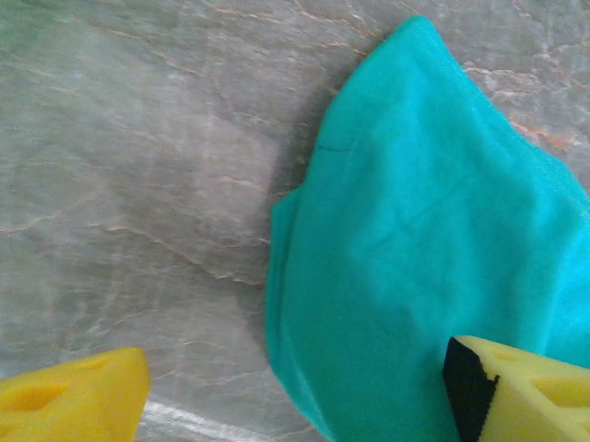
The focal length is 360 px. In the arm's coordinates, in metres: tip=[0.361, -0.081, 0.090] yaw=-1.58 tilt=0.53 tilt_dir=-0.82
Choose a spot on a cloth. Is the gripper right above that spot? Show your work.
Cloth: at (378, 246)
Where the gripper would land: (230, 283)
Offset right in the picture ≈ 0.038 m
Offset up in the picture ≈ 0.023 m
Picture right, in the arm's axes = (cos(yaw), sin(yaw)) = (cos(-1.58), sin(-1.58)) = (-0.009, -1.000)
Picture up, in the arm's axes = (-sin(yaw), cos(yaw)) = (1.000, -0.009)
Move = offset right * picture right + offset up * picture up = 0.038 * (-0.009, -1.000) + 0.023 * (1.000, -0.009) = (0.023, -0.038) m
Target = tip + move = (0.361, -0.081) + (0.023, -0.038) = (0.384, -0.119) m
Distance to move = sqrt(0.023^2 + (-0.038)^2) = 0.044 m
Lined up (within 0.02 m)? 0.044 >= 0.02, so no
